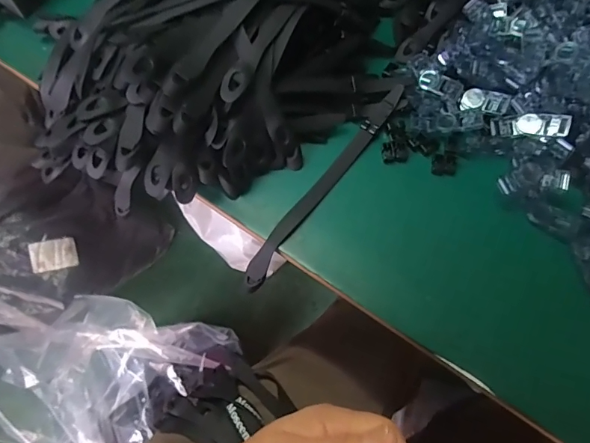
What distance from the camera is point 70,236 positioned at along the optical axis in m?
0.933

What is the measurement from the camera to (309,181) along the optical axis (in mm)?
353

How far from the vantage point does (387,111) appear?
0.366m

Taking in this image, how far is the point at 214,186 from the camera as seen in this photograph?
13.65 inches

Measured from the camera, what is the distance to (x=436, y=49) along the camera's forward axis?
398 mm

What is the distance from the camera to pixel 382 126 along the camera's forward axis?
1.200 ft

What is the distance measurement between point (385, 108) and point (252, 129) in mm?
120

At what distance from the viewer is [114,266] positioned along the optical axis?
1001mm

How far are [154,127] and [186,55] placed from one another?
56 millimetres

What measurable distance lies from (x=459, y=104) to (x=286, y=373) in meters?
0.314

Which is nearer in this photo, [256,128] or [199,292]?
[256,128]

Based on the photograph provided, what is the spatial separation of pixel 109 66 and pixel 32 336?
2.666 feet

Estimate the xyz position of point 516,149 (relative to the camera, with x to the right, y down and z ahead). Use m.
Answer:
(0.189, -0.062, 0.352)

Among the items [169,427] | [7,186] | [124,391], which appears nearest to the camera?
[169,427]

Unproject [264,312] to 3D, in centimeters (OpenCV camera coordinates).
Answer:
(-7.6, 22.8, 107.3)

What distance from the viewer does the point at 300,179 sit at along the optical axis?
0.355 metres

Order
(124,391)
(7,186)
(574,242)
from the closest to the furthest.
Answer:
(574,242)
(124,391)
(7,186)

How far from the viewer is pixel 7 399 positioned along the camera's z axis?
0.953m

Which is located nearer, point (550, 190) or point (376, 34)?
point (550, 190)

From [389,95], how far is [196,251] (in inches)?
32.87

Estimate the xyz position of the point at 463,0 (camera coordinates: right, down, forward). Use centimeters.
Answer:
(16.3, -21.3, 40.0)

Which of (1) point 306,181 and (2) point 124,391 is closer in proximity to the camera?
(1) point 306,181

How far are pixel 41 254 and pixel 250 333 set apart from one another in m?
0.485
